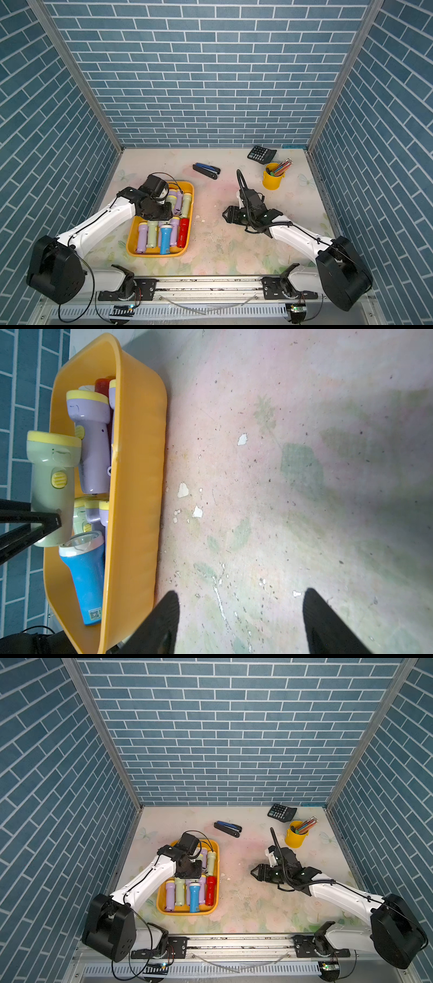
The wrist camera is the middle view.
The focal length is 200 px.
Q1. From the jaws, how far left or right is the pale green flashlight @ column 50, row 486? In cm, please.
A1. Left 20.9 cm.

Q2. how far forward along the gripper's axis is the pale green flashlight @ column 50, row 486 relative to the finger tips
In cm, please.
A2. 13.2 cm.

